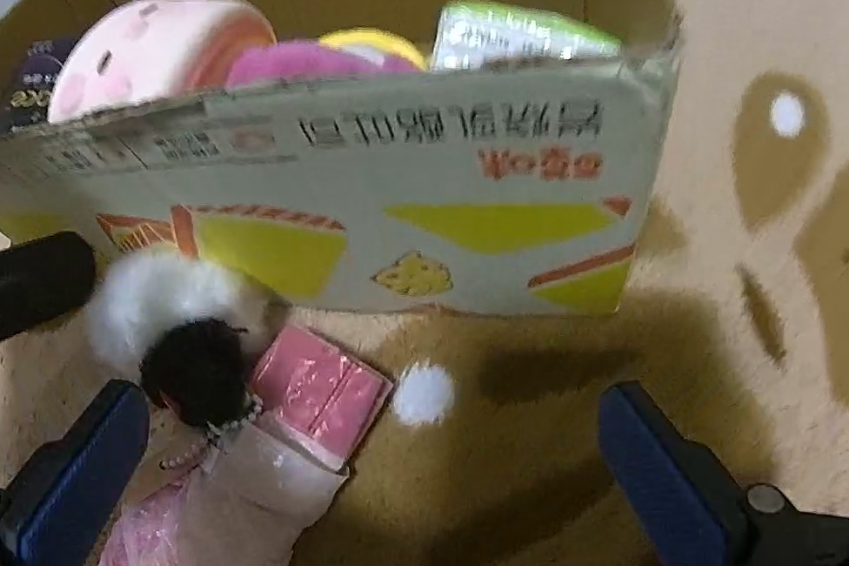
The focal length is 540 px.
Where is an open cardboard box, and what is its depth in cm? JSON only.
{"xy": [377, 185], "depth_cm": 11.6}
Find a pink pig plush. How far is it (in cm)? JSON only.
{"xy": [150, 58], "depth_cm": 13.7}
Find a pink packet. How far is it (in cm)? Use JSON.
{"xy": [320, 394], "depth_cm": 15.2}
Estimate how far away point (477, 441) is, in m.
0.152
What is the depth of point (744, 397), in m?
0.130
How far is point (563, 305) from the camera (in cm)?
15.6
